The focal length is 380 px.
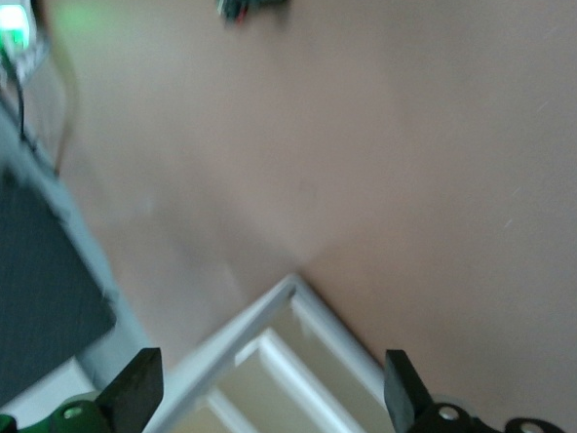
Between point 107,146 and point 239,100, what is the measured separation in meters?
0.264

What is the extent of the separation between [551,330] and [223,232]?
0.349 m

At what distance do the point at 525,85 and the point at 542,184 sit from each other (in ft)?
0.223

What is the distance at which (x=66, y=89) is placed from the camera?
1.742ft

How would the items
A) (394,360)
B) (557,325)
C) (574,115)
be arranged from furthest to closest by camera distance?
(557,325), (574,115), (394,360)

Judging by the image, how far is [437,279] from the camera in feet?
1.086

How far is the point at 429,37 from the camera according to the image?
0.256 metres

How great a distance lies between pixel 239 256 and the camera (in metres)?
0.476

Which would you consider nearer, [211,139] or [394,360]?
[394,360]

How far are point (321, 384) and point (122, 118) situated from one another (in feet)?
1.306

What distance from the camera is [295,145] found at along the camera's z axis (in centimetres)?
35.6

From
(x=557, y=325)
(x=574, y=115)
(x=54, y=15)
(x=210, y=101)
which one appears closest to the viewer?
(x=574, y=115)

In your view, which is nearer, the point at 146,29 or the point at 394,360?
the point at 394,360

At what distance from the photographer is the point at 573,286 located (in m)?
0.269

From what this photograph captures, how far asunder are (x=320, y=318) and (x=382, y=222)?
0.450 ft

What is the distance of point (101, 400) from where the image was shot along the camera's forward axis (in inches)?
4.55

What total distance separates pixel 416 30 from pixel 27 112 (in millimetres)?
631

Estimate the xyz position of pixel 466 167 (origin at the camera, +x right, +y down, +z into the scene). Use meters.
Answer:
(0.132, -0.037, 0.278)

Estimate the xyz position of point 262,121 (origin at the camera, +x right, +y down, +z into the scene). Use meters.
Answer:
(-0.025, -0.091, 0.366)

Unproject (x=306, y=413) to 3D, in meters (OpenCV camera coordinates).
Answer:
(0.018, 0.193, 0.363)

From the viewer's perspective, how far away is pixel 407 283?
0.351 metres

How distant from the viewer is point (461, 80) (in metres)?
0.256

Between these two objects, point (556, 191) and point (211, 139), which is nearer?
point (556, 191)
